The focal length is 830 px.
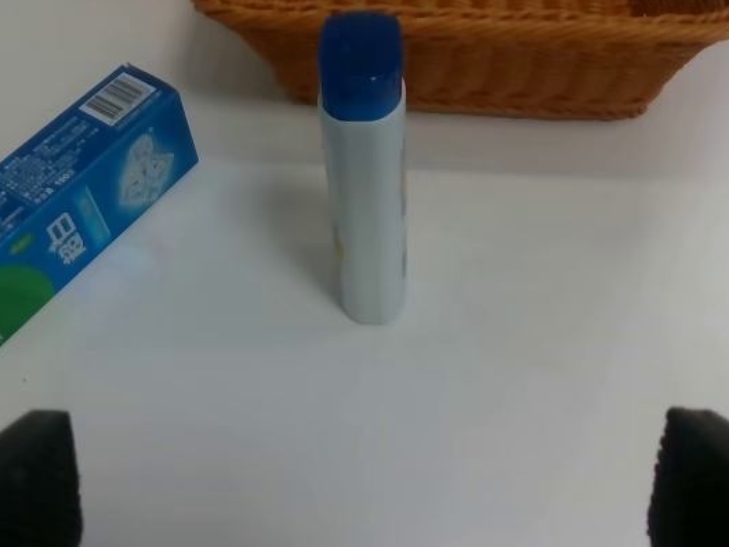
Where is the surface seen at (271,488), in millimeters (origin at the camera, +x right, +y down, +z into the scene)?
(-40, 93, 361)

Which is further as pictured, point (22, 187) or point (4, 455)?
point (22, 187)

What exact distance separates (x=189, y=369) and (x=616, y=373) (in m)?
0.20

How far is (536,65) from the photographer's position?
0.44m

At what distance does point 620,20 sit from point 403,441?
8.88 inches

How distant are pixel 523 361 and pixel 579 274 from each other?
6.2cm

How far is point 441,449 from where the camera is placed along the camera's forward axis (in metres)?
0.37

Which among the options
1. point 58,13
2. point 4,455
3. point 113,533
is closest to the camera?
point 4,455

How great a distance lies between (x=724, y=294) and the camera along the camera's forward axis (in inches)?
16.38

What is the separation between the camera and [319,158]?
19.18 inches

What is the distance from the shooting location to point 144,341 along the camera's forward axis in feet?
1.35

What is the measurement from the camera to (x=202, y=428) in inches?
14.95

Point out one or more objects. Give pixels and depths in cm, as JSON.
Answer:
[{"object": "blue-capped bottle", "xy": [365, 177], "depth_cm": 33.1}]

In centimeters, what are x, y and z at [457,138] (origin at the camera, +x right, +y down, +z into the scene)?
(5.5, -8.0, 49.3)

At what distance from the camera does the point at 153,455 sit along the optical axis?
1.224 feet

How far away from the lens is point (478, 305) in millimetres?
417

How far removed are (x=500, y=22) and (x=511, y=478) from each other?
0.702 feet
